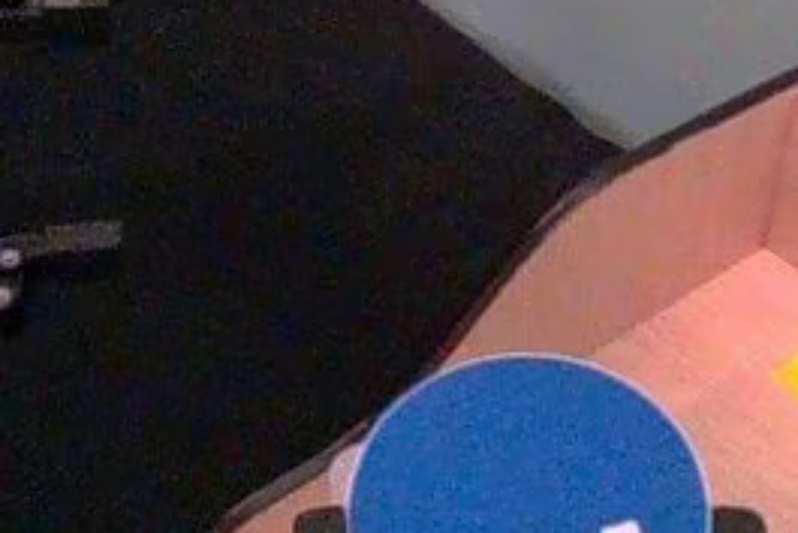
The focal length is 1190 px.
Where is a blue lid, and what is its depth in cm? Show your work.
Position in the image: (519, 519)
Opposite edges: (347, 519), (712, 519)
Size in pixels = 712 − 347 = 365 px
True size ≈ 4.5 cm
Depth = focal length × true size ÷ size in pixels = 1190 × 4.5 ÷ 365 = 14.7 cm
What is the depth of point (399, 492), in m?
0.15
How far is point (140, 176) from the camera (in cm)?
50.1
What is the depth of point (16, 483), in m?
0.37
